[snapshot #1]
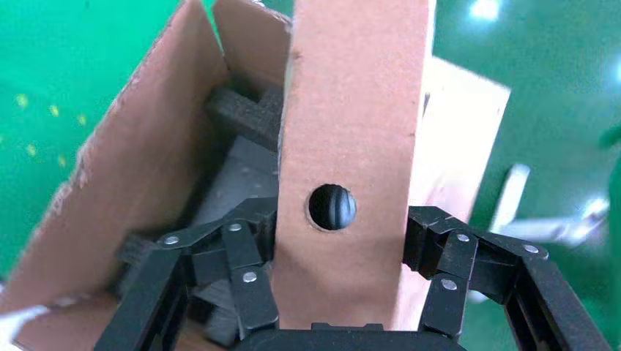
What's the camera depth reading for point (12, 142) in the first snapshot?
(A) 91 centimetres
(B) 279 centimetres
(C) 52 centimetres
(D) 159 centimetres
C

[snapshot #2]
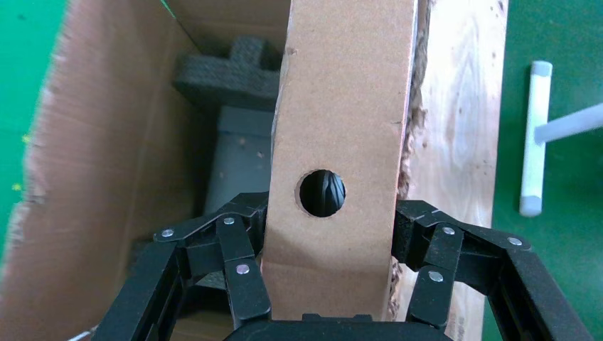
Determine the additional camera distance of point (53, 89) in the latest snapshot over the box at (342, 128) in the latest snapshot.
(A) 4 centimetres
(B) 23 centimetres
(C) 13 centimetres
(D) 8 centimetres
C

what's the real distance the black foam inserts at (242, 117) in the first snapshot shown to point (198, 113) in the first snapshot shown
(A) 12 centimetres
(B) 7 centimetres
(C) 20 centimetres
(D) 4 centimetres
B

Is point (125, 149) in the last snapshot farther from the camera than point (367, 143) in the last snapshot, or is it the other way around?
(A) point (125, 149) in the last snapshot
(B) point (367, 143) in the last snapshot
A

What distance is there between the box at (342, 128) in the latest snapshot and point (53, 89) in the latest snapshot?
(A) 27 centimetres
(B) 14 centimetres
A

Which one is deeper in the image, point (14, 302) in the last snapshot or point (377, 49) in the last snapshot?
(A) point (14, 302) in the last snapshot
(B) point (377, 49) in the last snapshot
A

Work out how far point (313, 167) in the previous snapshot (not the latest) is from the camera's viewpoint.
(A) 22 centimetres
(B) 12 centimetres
B

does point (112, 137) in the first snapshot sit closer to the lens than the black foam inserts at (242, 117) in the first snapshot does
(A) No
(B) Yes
B

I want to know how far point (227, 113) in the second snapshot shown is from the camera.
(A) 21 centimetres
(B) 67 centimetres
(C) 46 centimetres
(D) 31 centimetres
C

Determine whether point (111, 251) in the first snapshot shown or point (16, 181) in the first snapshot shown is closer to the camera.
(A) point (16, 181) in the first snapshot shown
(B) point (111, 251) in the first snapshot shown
B

